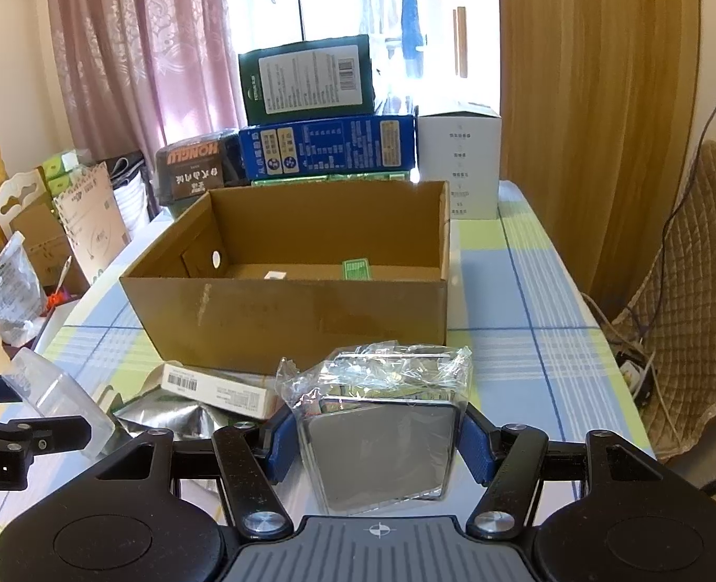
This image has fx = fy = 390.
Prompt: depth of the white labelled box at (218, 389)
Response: 31.5 centimetres

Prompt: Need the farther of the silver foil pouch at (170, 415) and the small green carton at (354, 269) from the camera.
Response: the small green carton

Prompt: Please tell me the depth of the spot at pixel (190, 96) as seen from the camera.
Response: 146.9 centimetres

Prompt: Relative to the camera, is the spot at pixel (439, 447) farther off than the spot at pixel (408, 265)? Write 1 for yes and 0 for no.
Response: 0

